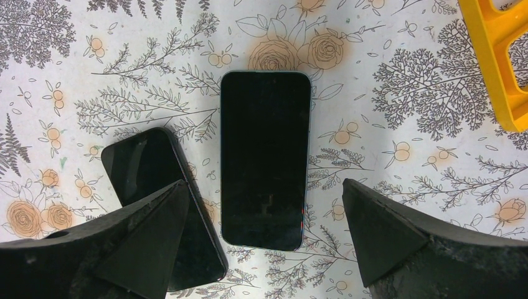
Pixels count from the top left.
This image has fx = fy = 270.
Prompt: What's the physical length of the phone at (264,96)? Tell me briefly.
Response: Around 14.4 cm long.

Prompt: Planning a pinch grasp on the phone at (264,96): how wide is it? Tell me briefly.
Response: About 7.0 cm, judging by the image.

